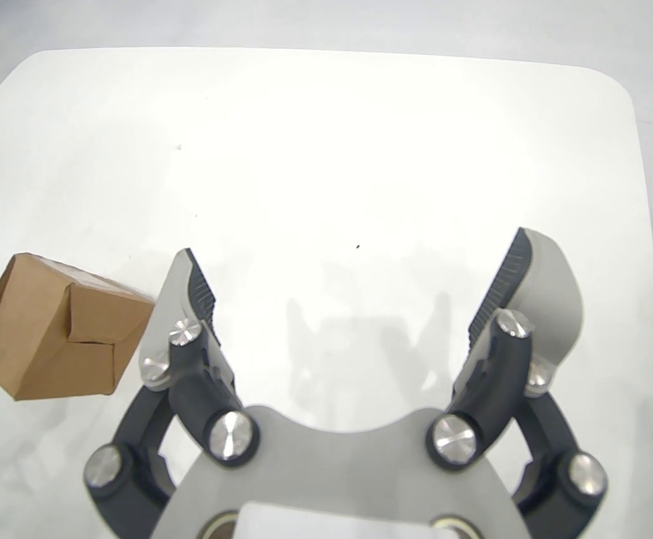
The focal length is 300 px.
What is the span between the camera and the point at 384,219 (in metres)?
0.271

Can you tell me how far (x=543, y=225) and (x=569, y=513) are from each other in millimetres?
240

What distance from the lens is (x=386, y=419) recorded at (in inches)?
8.74

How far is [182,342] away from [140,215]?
303 mm

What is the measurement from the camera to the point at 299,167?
0.309 meters

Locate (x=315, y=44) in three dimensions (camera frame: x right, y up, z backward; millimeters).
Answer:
(-46, 1098, -1344)

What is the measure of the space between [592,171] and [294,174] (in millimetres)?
277

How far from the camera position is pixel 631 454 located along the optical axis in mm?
185

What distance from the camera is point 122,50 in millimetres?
460

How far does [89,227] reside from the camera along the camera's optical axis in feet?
1.103

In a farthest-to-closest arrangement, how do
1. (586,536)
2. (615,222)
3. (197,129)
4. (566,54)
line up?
(566,54)
(197,129)
(615,222)
(586,536)

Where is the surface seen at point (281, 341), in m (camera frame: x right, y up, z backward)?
(-0.034, -0.058, -0.254)

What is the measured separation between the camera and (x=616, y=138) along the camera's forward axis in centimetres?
25.0

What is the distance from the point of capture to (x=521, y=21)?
1146mm

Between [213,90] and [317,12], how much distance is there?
1546 millimetres

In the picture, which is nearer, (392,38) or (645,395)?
(645,395)

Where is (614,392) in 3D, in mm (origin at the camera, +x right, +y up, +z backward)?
(195, -84, -197)

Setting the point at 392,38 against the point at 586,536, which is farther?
the point at 392,38

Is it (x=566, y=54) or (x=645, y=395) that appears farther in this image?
(x=566, y=54)

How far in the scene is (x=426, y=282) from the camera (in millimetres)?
246

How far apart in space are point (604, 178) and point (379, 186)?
0.198m

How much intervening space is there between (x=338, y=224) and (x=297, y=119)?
0.149m

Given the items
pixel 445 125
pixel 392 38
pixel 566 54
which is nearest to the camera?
pixel 445 125
